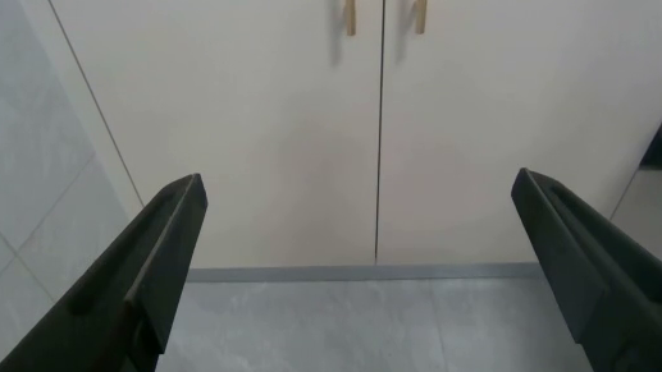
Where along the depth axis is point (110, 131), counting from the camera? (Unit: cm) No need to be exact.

62 cm.

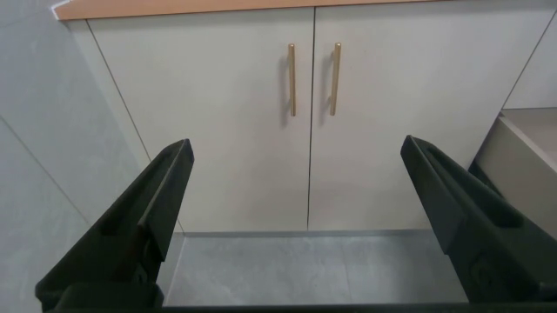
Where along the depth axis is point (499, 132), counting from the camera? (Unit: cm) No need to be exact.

60 cm.

